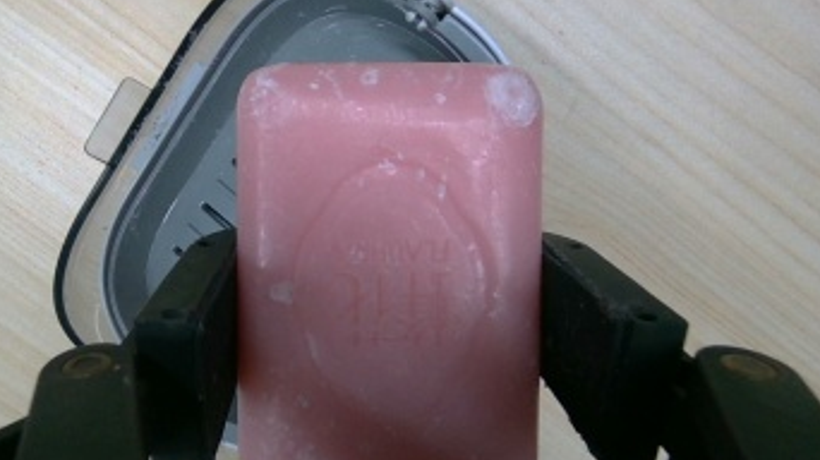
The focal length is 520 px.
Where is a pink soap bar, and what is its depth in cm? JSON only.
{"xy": [392, 147], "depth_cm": 7.7}
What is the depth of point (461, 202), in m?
0.078
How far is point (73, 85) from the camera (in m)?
0.181
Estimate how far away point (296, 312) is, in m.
0.080
